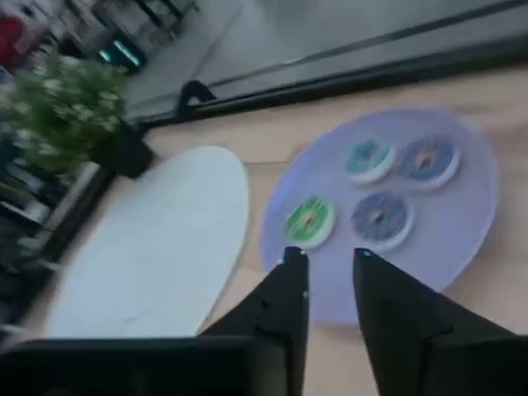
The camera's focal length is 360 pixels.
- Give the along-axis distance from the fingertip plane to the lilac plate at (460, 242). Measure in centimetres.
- In the gripper's forward direction, the gap from the tips to the lilac plate at (460, 242) measures 11.3 centimetres.
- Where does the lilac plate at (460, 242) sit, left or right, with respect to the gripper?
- Horizontally, the lilac plate at (460, 242) is offset from the gripper to the right.
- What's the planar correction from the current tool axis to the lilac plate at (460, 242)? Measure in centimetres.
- To center the lilac plate at (460, 242) on the tool axis, the gripper moves 9.8 centimetres to the right and 5.1 centimetres down.
